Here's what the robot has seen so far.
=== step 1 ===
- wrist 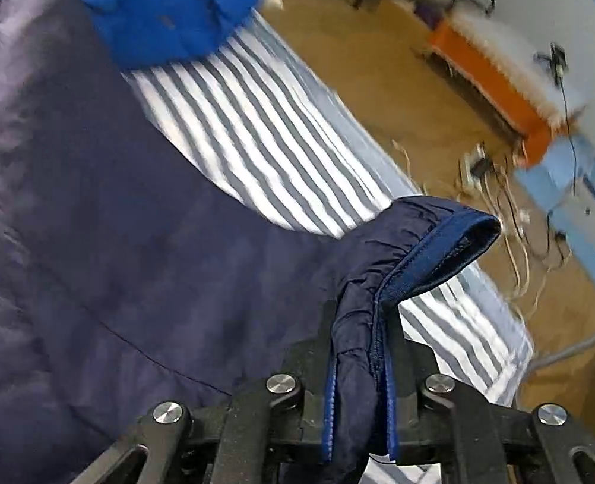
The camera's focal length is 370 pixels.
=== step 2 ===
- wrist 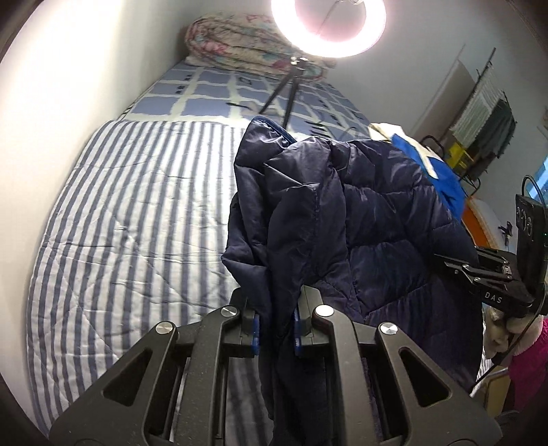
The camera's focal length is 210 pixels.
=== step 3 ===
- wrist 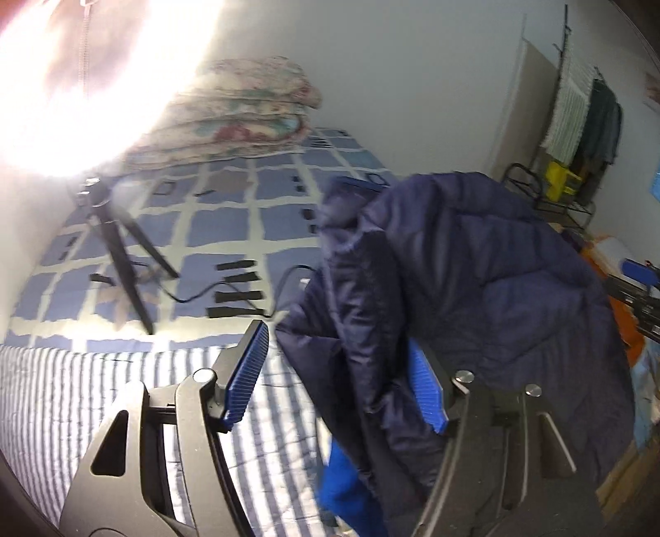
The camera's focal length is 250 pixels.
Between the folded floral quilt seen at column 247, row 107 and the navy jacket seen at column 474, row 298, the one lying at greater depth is the folded floral quilt.
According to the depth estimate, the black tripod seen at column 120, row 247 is 20.2 centimetres from the camera.
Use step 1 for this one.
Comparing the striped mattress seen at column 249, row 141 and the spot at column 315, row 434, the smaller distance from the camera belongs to the spot at column 315, row 434.
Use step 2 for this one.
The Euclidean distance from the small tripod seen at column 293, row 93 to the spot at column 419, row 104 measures 182.0 centimetres.
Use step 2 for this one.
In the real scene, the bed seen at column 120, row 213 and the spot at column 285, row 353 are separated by 25.6 centimetres, point to point.
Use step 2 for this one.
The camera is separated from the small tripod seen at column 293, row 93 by 43.7 centimetres.
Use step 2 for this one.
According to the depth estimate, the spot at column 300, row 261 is 9.7 centimetres from the camera.
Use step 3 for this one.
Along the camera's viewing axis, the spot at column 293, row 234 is 43.5 centimetres out.
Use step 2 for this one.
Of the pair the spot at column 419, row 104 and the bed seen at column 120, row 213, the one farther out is the spot at column 419, row 104.
